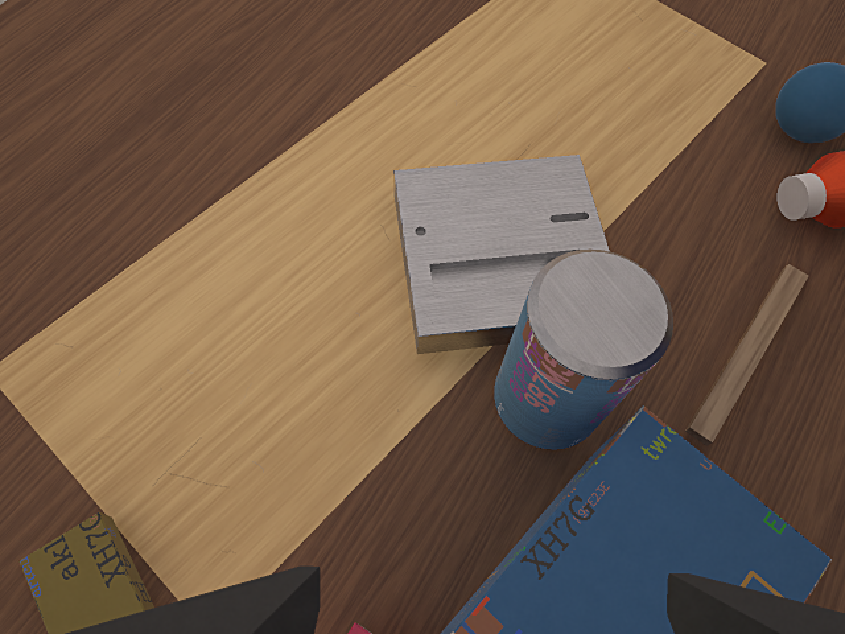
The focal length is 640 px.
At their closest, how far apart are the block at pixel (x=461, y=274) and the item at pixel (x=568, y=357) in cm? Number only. 0.6
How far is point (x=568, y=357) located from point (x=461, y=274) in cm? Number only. 14.7
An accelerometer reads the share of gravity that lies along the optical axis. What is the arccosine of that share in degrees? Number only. 27
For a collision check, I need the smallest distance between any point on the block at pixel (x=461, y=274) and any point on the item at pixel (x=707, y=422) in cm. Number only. 6.6
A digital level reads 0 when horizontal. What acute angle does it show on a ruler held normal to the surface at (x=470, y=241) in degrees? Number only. 90
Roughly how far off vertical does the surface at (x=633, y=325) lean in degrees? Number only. 90
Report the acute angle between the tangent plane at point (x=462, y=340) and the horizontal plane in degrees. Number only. 90
